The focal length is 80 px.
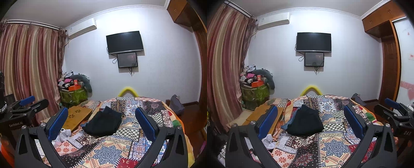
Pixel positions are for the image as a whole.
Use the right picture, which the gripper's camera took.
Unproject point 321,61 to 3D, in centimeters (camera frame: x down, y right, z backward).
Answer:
(-43.9, 20.4, -157.1)

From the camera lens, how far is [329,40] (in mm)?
1487

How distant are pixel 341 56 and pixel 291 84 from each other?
128.3 centimetres

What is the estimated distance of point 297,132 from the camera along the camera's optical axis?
0.464m

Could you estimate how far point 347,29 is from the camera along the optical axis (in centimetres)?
148.5

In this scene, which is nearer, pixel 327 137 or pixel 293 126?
pixel 327 137

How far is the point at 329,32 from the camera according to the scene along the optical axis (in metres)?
1.503

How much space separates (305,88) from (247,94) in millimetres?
1291

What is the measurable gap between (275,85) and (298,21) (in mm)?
1615

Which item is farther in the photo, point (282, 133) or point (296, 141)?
point (282, 133)

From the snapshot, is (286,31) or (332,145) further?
(286,31)

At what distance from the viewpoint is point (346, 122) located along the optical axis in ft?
1.754

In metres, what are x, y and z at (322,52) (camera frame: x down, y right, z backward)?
(-0.643, 0.241, -1.553)

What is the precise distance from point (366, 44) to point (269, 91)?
279.7 cm

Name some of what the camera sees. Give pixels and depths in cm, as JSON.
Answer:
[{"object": "patchwork quilt", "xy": [331, 146], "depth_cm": 28.9}, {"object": "black pants", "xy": [306, 120], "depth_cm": 57.0}]

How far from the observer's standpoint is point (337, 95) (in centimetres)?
181.9

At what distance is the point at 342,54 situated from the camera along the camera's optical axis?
63.68 inches

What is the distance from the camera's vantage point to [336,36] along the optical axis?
1.527 metres
